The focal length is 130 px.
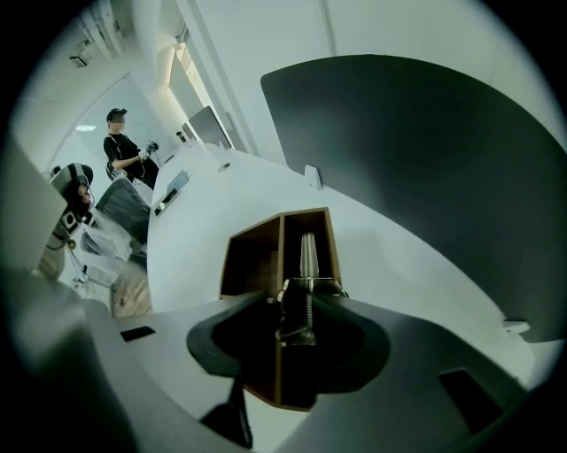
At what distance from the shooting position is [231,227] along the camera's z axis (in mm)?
330

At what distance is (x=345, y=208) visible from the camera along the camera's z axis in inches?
10.62

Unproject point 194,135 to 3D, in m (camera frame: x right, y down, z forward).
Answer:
(-1.021, -1.036, 1.178)

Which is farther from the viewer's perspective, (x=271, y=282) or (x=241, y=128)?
(x=241, y=128)

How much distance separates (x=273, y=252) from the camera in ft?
0.827

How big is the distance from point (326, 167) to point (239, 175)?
32.3 cm

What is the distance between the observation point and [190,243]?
34.5 centimetres

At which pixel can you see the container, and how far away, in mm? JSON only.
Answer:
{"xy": [252, 257], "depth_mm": 258}

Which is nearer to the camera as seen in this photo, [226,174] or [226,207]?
[226,207]

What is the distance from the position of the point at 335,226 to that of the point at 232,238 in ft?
0.639

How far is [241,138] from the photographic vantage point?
1.943 ft

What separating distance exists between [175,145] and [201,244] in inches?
98.01

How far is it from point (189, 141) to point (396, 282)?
2324 mm

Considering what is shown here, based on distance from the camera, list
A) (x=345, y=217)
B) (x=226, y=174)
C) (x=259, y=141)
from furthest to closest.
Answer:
(x=259, y=141)
(x=226, y=174)
(x=345, y=217)

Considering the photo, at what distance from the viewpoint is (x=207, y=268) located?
28.6cm

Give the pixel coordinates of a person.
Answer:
(124, 146)

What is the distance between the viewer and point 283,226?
15.1 cm

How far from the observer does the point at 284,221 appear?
6.14 inches

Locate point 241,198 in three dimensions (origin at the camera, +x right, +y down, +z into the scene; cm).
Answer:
(-12.6, -8.2, 38.0)
